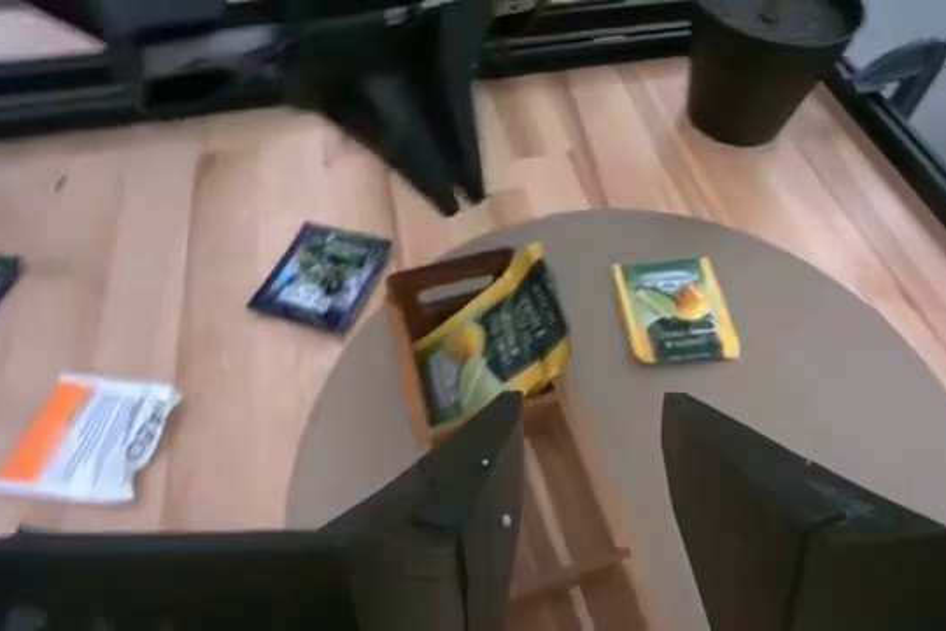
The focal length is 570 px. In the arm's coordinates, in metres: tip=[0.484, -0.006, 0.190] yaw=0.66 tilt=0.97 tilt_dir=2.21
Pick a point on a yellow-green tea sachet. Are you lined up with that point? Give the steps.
Yellow-green tea sachet: at (491, 342)
Where the gripper would land if lowered vertically: (564, 579)
Gap right in the image ≈ -0.036 m
Gap up in the image ≈ 0.107 m
Image right, in the arm's axes = (cos(yaw), sin(yaw)) = (cos(0.66), sin(0.66)) = (0.790, 0.613)
Image up, in the arm's axes = (-sin(yaw), cos(yaw)) = (-0.613, 0.790)
Move = gap right × image right + gap up × image up = -0.036 × (0.790, 0.613) + 0.107 × (-0.613, 0.790) = (-0.094, 0.062) m
Goal = tip + move = (0.484, -0.006) + (-0.094, 0.062) = (0.390, 0.056) m
Length of the move = √((-0.094)² + 0.062²) = 0.113 m
Lined up (within 0.02 m)? 0.113 ≥ 0.02, so no
